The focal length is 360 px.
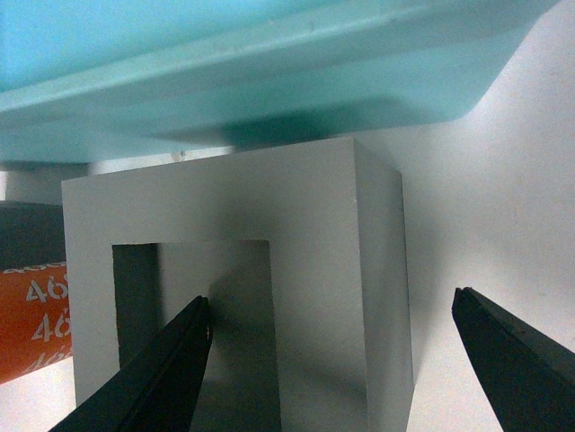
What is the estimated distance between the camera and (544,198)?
5.13 inches

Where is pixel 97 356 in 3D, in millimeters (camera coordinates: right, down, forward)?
(-56, 40, 104)

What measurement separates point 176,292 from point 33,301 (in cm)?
8.2

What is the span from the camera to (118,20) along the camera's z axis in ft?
0.681

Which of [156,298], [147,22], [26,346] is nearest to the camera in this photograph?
[156,298]

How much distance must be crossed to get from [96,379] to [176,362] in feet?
0.148

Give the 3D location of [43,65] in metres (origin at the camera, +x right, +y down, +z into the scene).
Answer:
(-0.162, -0.102, 0.234)

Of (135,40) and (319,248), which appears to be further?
(135,40)

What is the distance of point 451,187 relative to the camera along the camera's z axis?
143mm

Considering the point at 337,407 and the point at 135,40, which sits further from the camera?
the point at 135,40

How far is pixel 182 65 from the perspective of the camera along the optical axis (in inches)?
2.82

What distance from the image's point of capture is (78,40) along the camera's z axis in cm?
22.1

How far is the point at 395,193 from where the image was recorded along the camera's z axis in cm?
12.9

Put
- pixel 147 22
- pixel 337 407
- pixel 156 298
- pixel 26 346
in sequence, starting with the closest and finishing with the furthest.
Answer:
pixel 337 407 < pixel 156 298 < pixel 26 346 < pixel 147 22

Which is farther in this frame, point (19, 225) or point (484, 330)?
point (19, 225)

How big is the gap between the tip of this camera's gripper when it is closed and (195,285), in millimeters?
36

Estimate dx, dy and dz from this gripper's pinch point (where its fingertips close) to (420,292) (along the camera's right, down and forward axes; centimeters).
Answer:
(4.8, 0.8, 4.9)

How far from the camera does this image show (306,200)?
0.078 meters

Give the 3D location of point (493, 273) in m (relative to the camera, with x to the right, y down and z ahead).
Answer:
(0.080, 0.021, 0.138)

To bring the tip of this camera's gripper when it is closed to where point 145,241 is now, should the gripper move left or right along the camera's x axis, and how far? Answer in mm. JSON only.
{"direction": "left", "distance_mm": 47}

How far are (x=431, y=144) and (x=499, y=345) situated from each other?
88 millimetres

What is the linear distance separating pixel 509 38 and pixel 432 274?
0.337 feet

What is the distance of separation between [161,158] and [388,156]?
0.124 metres

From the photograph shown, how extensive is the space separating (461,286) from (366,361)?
8.8cm

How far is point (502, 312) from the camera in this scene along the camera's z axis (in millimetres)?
86

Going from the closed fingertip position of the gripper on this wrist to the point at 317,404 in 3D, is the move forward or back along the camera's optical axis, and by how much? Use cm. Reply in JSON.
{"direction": "back", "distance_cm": 2.3}

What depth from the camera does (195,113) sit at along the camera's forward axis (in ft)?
0.362
